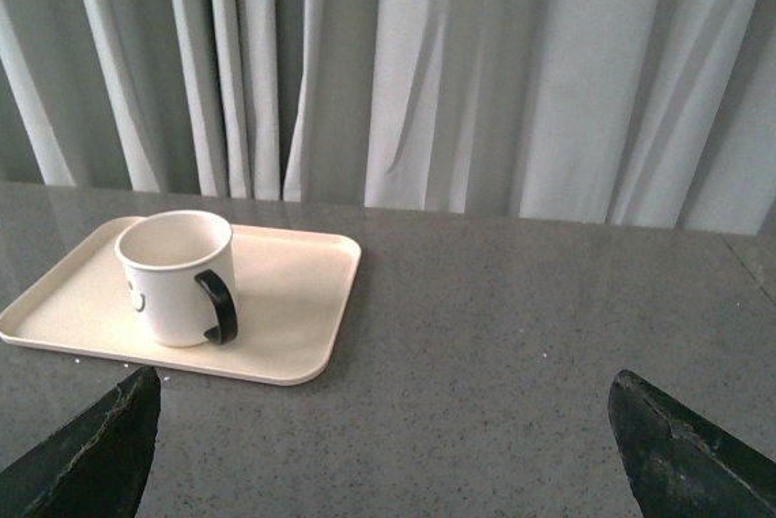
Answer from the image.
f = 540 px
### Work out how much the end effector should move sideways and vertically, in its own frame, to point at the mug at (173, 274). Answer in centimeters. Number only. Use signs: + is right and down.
[-14, 15]

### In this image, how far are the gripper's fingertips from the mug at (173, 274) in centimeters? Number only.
35

